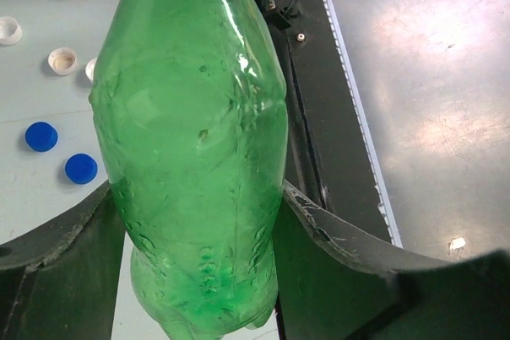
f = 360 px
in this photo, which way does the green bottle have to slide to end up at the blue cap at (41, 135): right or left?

left

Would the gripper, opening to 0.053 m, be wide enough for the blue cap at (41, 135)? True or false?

True.

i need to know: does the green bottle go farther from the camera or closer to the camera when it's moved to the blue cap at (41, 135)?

farther

